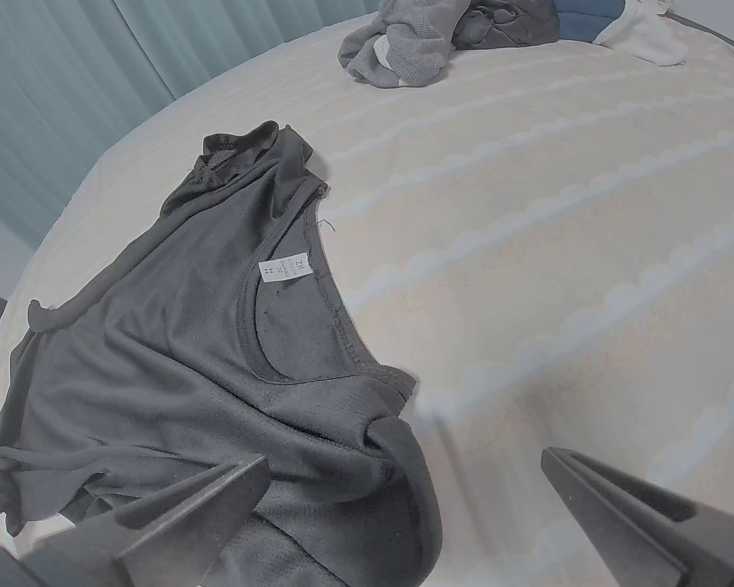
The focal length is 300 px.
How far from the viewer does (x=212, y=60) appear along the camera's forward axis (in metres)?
1.105

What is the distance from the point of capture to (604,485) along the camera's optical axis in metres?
0.052

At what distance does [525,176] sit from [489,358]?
0.449ft

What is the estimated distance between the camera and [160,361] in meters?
0.186

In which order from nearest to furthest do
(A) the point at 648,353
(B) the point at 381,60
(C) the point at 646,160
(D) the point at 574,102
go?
1. (A) the point at 648,353
2. (C) the point at 646,160
3. (D) the point at 574,102
4. (B) the point at 381,60

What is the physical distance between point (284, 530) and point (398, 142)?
0.930 feet

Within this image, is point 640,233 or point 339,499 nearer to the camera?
point 339,499

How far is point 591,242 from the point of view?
143mm

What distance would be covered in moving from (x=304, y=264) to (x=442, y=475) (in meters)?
0.147

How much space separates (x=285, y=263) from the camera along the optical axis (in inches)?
7.72

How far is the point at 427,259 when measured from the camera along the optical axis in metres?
0.172

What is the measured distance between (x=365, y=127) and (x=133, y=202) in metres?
0.392

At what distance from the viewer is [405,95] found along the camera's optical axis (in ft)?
0.991

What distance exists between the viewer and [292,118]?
0.354 meters

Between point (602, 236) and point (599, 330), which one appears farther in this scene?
point (602, 236)

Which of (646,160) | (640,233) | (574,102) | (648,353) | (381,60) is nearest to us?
(648,353)

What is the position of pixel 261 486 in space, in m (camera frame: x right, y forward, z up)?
(-0.036, 0.085, -0.063)

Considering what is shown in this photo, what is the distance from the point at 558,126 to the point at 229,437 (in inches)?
12.95

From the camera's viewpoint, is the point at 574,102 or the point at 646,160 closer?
the point at 646,160

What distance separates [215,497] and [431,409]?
0.094 metres

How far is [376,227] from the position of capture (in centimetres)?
19.8

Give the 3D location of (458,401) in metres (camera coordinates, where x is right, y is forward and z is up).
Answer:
(0.041, 0.125, -0.049)

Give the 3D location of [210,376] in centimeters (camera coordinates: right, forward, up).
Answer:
(-9.6, 16.9, -4.9)
